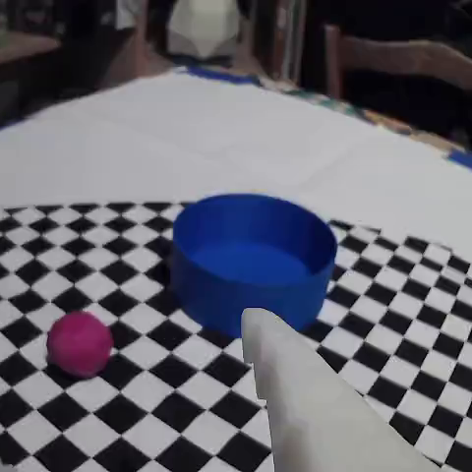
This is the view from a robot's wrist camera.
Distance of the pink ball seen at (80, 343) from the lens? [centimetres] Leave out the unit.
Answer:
25.0
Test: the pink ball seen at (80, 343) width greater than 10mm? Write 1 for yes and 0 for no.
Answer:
1
